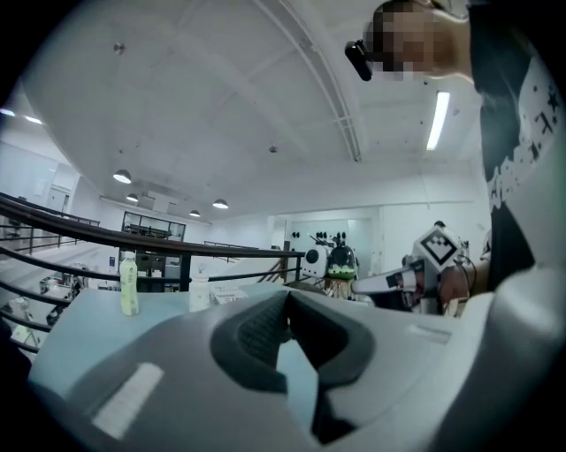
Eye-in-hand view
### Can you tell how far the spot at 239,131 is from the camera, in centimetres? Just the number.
277.4

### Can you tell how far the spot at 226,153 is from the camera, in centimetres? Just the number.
355.1

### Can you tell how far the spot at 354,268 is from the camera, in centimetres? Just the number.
148.6

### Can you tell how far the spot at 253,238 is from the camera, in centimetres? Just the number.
520.2

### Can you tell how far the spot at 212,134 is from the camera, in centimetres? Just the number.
280.6

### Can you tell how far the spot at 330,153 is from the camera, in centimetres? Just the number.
335.4

